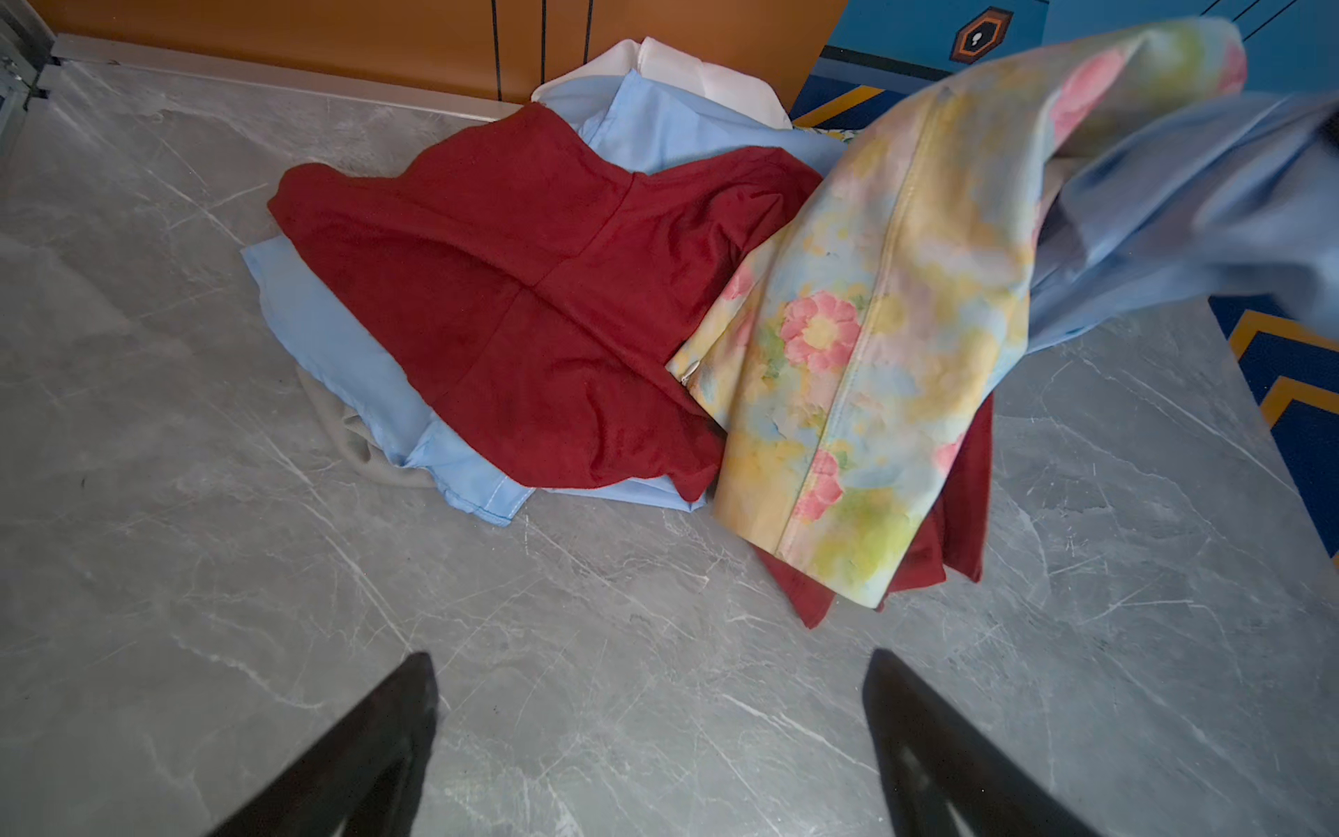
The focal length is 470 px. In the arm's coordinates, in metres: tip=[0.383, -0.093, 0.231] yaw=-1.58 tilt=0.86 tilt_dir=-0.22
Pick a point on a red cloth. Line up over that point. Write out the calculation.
Red cloth: pixel (542, 290)
Spot straight below the gripper: (569, 630)
Error right in the picture ~ -0.031 m
Error up in the picture ~ 0.172 m
Picture right, in the arm's axes = (cos(yaw), sin(yaw)) = (cos(-1.58), sin(-1.58)) = (-0.009, -1.000)
Picture up, in the arm's axes = (-sin(yaw), cos(yaw)) = (1.000, -0.009)
Move = error right * picture right + error up * picture up = -0.031 * (-0.009, -1.000) + 0.172 * (1.000, -0.009) = (0.172, 0.029) m
New position = tip + move = (0.383, -0.093) + (0.172, 0.029) = (0.555, -0.064) m
Distance to move = sqrt(0.172**2 + 0.029**2) = 0.174 m
Already lined up (within 0.02 m)? 0.174 >= 0.02, so no
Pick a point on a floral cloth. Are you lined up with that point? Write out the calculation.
Floral cloth: pixel (869, 326)
Spot straight below the gripper: (569, 630)
Error right in the picture ~ 0.140 m
Error up in the picture ~ 0.141 m
Picture right, in the arm's axes = (cos(yaw), sin(yaw)) = (cos(-1.58), sin(-1.58)) = (-0.009, -1.000)
Picture up, in the arm's axes = (-sin(yaw), cos(yaw)) = (1.000, -0.009)
Move = error right * picture right + error up * picture up = 0.140 * (-0.009, -1.000) + 0.141 * (1.000, -0.009) = (0.140, -0.141) m
New position = tip + move = (0.383, -0.093) + (0.140, -0.141) = (0.523, -0.234) m
Distance to move = sqrt(0.140**2 + (-0.141)**2) = 0.199 m
Lined up (within 0.02 m)? 0.199 >= 0.02, so no
